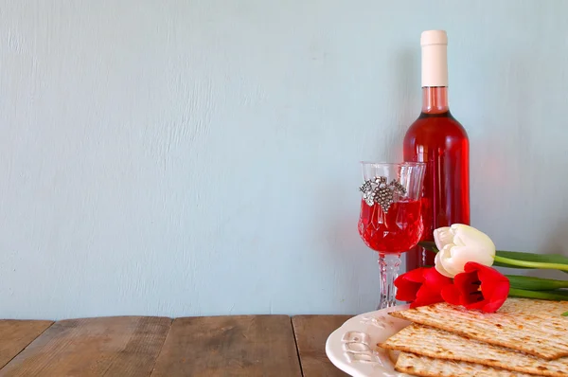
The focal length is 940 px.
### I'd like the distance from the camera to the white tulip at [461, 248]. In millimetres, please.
941mm

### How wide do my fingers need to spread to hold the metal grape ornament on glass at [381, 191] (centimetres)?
4.8cm

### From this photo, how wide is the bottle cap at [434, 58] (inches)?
1.1in

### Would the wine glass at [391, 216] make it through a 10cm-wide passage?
yes

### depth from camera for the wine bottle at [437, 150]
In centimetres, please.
104.3cm

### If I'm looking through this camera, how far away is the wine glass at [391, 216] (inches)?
39.8in

